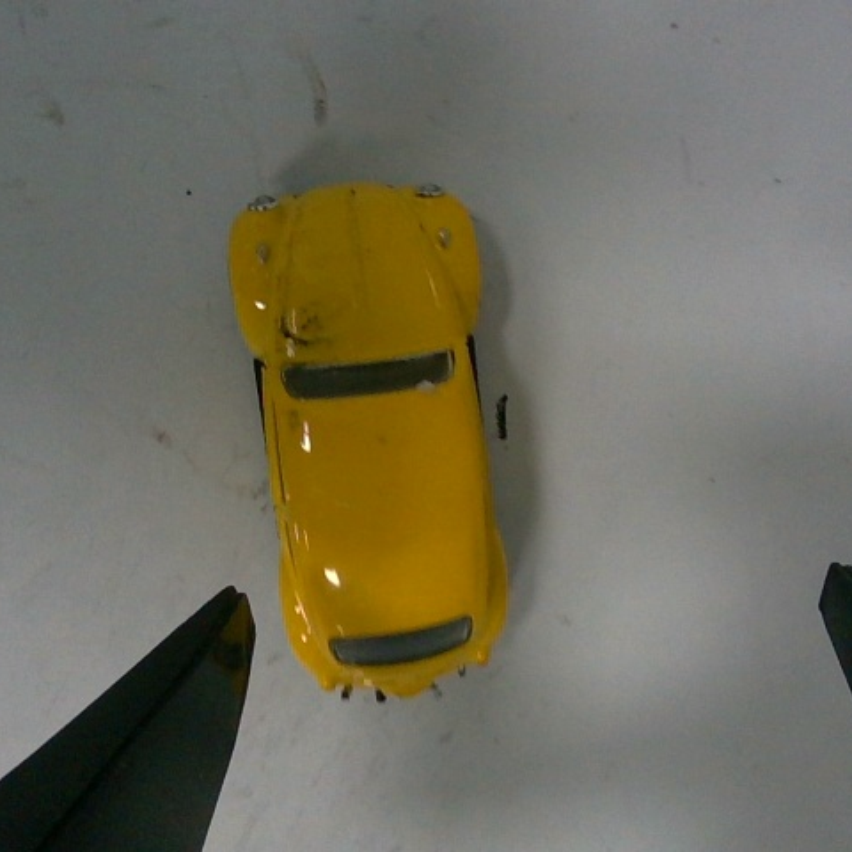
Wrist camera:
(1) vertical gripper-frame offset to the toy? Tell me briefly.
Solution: Should be 0.4 in up.
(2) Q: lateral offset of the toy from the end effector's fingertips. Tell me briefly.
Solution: Just about 0.8 in left.
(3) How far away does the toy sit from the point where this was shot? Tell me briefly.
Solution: Roughly 4.7 in from the viewpoint.
